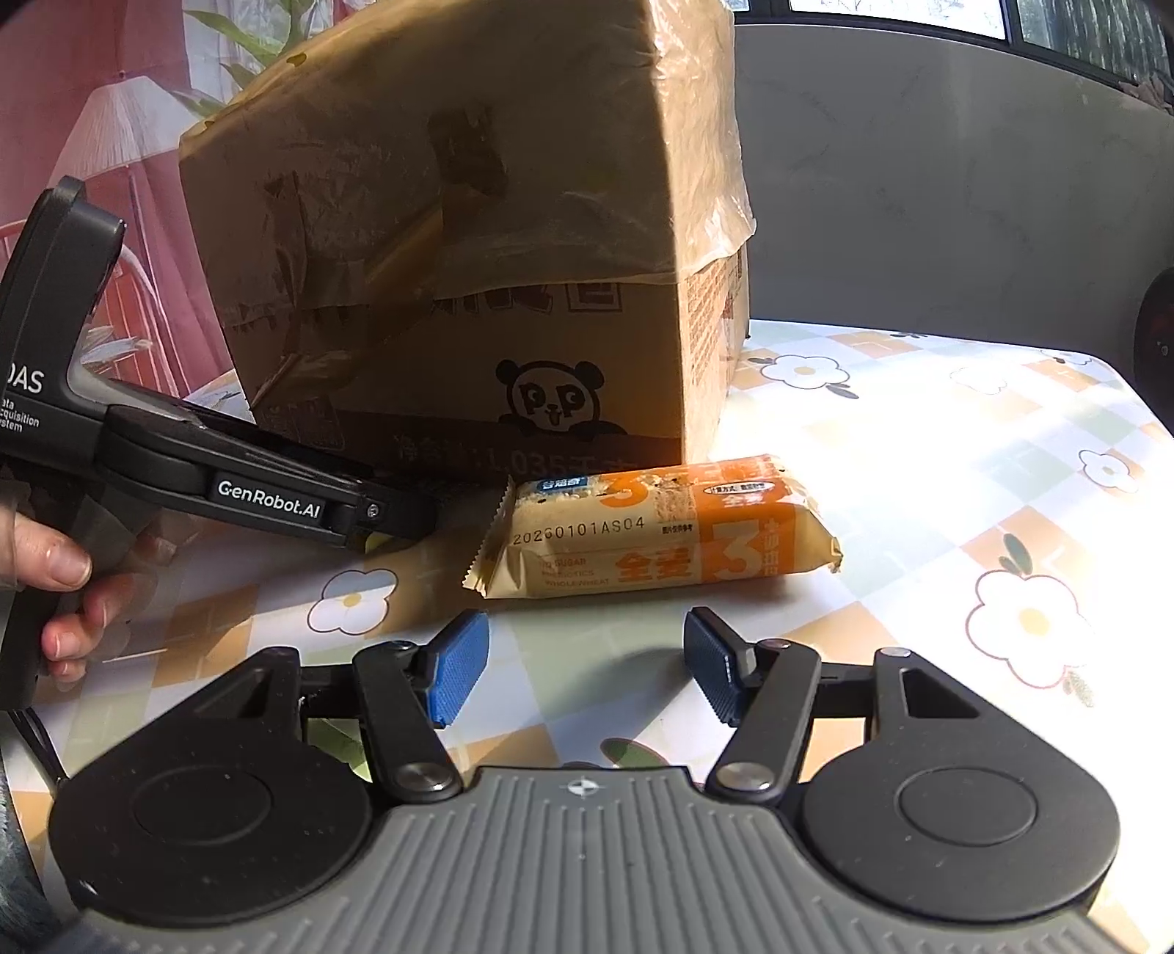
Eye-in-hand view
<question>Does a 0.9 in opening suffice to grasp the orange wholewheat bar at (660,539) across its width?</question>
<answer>nope</answer>
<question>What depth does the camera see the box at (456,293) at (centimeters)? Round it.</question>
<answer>19</answer>
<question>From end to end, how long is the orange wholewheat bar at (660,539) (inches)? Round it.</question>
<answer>5</answer>
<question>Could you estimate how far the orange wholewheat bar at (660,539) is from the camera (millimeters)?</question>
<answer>176</answer>
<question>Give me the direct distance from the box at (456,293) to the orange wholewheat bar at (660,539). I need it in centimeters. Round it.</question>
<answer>12</answer>
